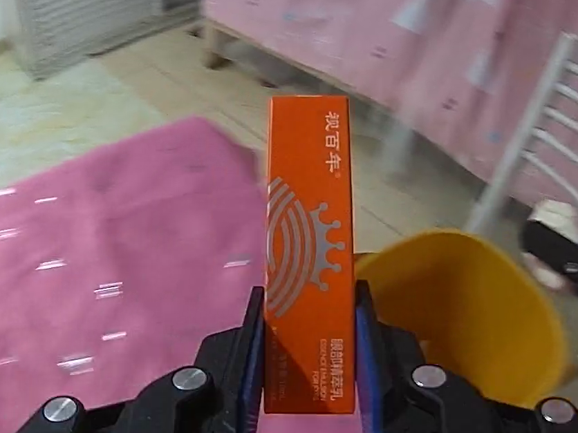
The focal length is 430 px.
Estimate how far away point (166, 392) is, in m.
0.07
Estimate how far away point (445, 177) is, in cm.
134.2
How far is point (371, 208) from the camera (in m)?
1.35
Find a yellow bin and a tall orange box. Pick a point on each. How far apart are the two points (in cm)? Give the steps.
Yellow bin: pixel (472, 311), depth ≈ 49.3 cm
Tall orange box: pixel (310, 235), depth ≈ 11.1 cm
Gap in the image plane ≈ 24.8 cm
Depth gap = 49.3 - 11.1 = 38.2 cm
Straight-line distance = √(gap in the image plane² + depth gap²) = √(24.8² + 38.2²) = 45.5 cm
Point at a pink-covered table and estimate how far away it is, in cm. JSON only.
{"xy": [64, 221], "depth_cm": 27.6}
